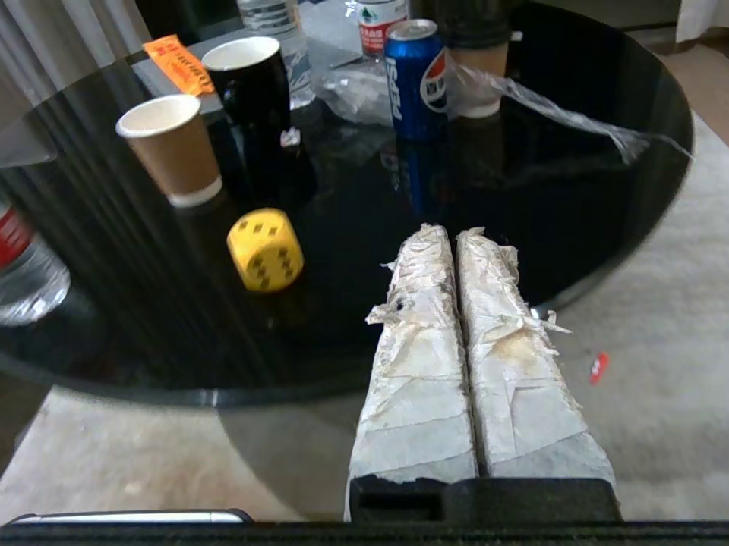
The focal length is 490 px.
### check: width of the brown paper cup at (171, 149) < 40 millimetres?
No.

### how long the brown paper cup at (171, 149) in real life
Approx. 11.5 centimetres.

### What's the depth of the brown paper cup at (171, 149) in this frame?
Approx. 47.8 centimetres.

